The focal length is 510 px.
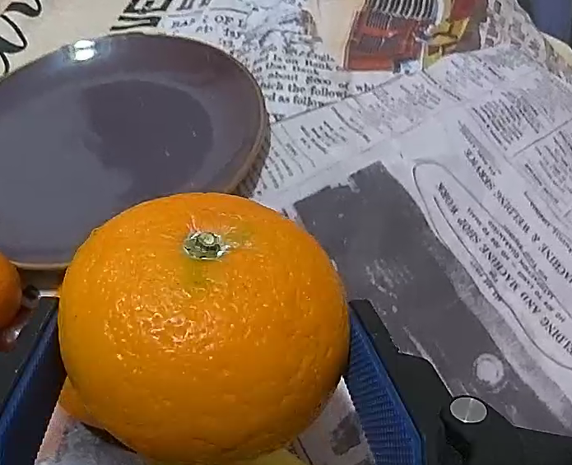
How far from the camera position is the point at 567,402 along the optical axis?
0.178 metres

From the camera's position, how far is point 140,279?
0.302 ft

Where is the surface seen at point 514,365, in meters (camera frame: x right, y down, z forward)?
(0.096, 0.056, 0.191)

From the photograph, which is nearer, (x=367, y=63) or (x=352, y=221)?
(x=352, y=221)

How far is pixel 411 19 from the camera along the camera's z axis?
14.41 inches

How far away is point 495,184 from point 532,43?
7.77 inches

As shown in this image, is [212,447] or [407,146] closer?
[212,447]

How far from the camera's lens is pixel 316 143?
275 mm

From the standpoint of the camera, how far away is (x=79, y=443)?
16.8 cm

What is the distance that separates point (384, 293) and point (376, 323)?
0.375 ft

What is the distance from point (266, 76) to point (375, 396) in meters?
0.254

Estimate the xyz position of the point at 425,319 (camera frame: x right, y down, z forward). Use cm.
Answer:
(6.0, 3.7, 20.8)

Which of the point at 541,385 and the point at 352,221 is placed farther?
the point at 352,221

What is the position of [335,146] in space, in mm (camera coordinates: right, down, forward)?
(27, -46, 273)

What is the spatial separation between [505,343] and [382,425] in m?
0.135

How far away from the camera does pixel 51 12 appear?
15.64 inches

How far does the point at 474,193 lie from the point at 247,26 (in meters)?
0.217

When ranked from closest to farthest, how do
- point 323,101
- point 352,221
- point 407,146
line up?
point 352,221, point 407,146, point 323,101

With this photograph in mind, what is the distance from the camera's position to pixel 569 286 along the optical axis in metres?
0.216

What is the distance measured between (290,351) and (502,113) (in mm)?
251

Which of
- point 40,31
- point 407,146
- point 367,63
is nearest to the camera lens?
point 407,146

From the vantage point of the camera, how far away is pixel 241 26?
0.367 metres

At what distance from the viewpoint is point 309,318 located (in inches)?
3.76
